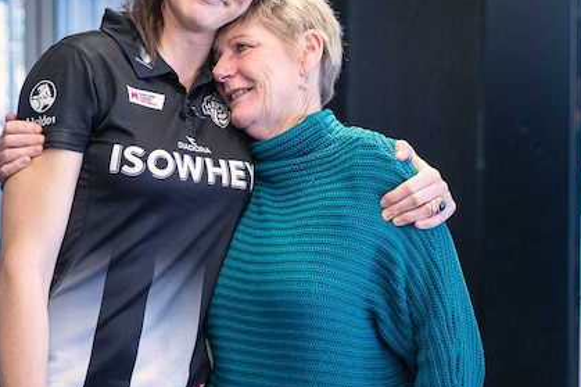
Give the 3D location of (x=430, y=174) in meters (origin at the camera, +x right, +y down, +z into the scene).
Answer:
(0.20, -0.03, 1.77)

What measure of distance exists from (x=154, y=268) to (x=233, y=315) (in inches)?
5.3

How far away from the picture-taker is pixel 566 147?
4.22m

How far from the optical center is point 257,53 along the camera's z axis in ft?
6.15

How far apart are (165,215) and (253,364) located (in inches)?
9.8

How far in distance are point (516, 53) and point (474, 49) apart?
17cm

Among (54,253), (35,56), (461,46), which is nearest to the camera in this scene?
(54,253)

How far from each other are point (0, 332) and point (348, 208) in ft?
1.67

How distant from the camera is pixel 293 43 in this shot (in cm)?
189

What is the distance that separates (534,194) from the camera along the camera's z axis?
422cm

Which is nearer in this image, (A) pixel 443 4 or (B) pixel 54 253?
(B) pixel 54 253

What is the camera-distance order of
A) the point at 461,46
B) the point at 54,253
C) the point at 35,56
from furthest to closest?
1. the point at 35,56
2. the point at 461,46
3. the point at 54,253

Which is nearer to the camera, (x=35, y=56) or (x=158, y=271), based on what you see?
(x=158, y=271)

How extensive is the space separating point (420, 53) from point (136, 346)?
280 centimetres

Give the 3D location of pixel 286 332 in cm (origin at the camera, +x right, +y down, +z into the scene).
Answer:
(-1, 20, 176)

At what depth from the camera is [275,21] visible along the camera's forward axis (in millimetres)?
1892

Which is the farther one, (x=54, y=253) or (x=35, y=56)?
(x=35, y=56)

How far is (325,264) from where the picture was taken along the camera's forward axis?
1.74m

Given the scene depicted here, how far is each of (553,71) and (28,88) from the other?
2.79 metres

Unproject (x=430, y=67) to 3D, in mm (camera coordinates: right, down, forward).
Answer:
(498, -448, 4398)

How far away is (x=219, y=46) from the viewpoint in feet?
6.29

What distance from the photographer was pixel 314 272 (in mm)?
1739

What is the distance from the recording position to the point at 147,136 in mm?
1774
